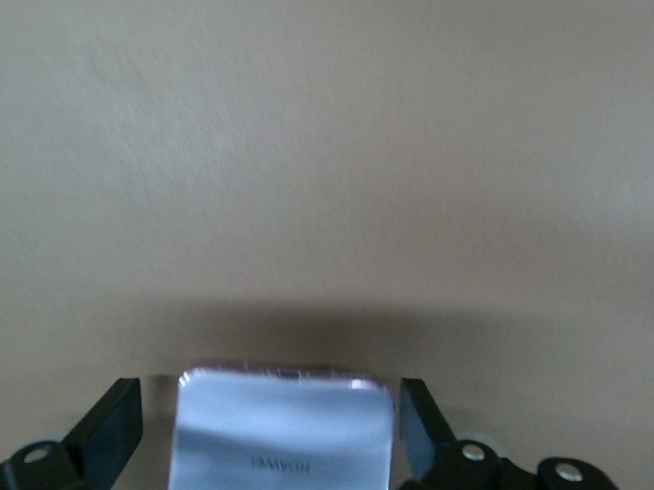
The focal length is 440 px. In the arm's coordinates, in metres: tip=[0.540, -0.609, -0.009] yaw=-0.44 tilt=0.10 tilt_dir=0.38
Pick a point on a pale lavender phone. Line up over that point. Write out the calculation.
Pale lavender phone: pixel (254, 428)
Spot straight below the gripper: (271, 389)
Gap right in the image ≈ -0.005 m
Gap up in the image ≈ 0.000 m
Image right, in the arm's axes = (cos(yaw), sin(yaw)) = (cos(-0.44), sin(-0.44)) = (0.905, -0.426)
Image up, in the arm's axes = (-sin(yaw), cos(yaw)) = (0.426, 0.905)
Move = gap right * image right + gap up * image up = -0.005 * (0.905, -0.426) + 0.000 * (0.426, 0.905) = (-0.005, 0.002) m
New position = tip + move = (0.540, -0.609) + (-0.005, 0.002) = (0.535, -0.607) m
Length of the move = sqrt((-0.005)^2 + 0.002^2) = 0.005 m
Lined up before the move (within 0.02 m)? 0.005 < 0.02, so yes
